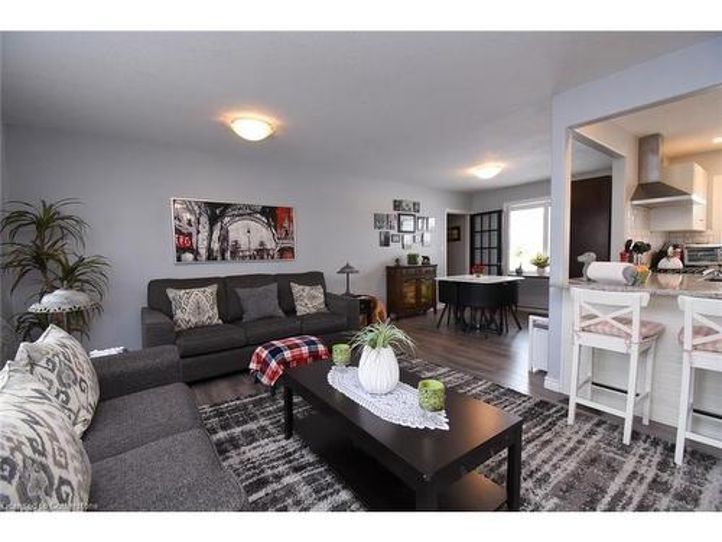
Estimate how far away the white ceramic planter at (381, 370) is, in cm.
165.6
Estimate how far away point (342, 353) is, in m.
2.020
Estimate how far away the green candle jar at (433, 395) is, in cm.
145.9
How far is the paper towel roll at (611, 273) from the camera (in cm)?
235.4
